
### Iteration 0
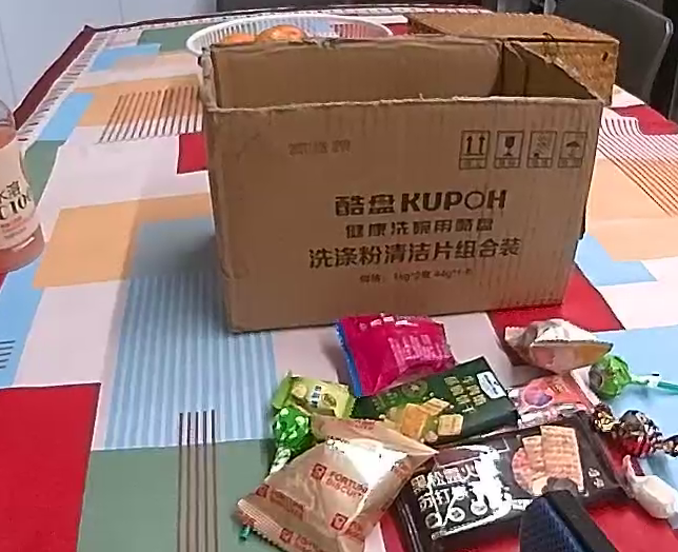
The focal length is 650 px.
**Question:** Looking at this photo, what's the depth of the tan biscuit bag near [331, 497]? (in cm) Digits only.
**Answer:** 27.5

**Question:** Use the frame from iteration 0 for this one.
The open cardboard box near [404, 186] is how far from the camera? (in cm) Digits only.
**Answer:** 36.7

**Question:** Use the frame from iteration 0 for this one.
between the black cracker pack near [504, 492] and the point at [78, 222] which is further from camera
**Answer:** point at [78, 222]


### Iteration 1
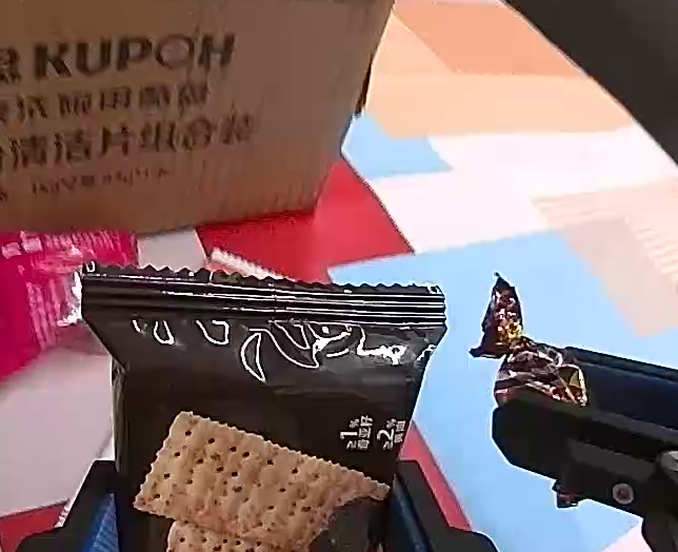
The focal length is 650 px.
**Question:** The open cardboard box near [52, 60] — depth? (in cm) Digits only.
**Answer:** 17.1

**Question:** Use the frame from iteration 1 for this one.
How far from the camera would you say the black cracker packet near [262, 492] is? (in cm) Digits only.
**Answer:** 10.2

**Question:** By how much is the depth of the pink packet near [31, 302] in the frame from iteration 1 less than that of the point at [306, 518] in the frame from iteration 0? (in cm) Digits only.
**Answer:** 8.5


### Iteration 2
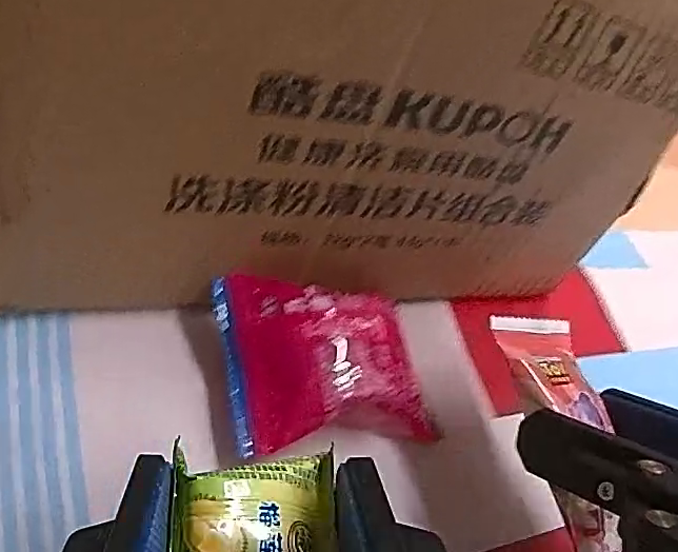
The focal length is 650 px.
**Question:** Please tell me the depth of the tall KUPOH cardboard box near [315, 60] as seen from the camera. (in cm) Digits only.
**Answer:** 14.8

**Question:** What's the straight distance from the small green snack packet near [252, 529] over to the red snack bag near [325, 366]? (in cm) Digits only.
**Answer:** 8.6


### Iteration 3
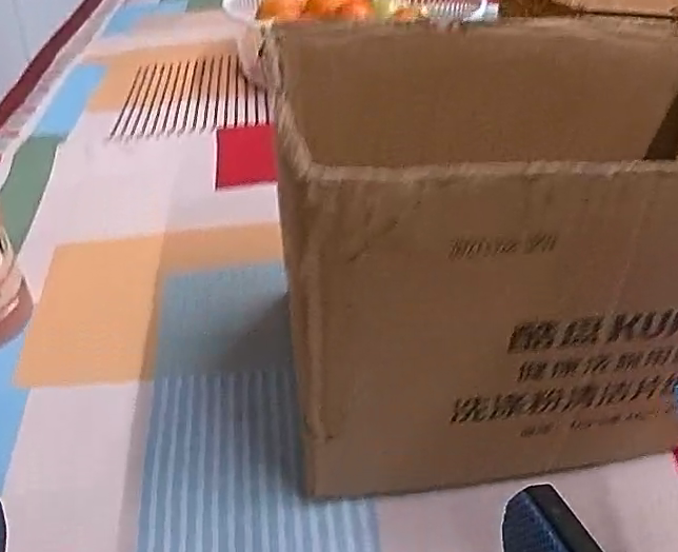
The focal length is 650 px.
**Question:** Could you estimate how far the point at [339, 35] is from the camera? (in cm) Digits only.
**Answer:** 28.0

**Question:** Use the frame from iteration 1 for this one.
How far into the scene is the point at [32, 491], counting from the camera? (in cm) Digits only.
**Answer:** 17.6

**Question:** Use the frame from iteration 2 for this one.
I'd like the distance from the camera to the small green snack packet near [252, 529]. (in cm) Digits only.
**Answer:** 10.6

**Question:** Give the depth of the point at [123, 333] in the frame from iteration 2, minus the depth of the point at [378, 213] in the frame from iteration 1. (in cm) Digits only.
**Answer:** -11.2

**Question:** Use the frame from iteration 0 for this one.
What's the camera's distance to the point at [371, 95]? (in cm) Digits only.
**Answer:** 48.1

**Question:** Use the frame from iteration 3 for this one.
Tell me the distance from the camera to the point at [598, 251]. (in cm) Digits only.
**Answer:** 18.5

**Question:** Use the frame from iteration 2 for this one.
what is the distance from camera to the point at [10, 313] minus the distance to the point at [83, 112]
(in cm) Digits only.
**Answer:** 5.1

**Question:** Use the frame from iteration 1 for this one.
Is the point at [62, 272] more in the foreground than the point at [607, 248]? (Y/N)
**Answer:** Y

